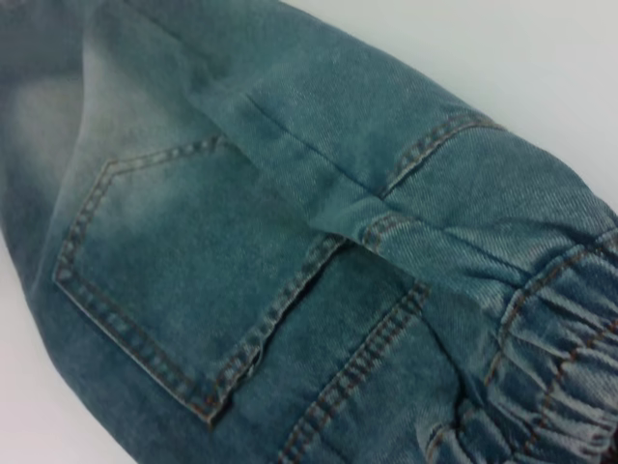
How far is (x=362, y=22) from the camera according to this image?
0.341 m

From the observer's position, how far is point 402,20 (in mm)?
333

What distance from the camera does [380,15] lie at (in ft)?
1.113

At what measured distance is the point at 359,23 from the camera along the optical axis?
1.120ft
